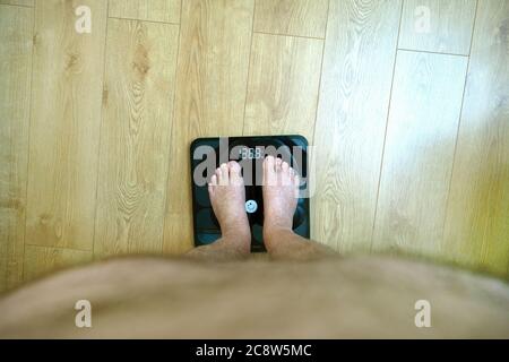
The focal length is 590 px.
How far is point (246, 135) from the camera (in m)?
1.397
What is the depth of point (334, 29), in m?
1.362
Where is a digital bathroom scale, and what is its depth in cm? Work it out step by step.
Location: (251, 177)
Edges: (192, 200), (307, 157)
Span in pixels = sqrt((307 - 192)^2 + (200 - 157)^2) = 123 px
True span: about 29.0 cm
Depth = focal length * true span / span in pixels = 590 * 29.0 / 123 = 139.1 cm
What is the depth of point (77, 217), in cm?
141.4
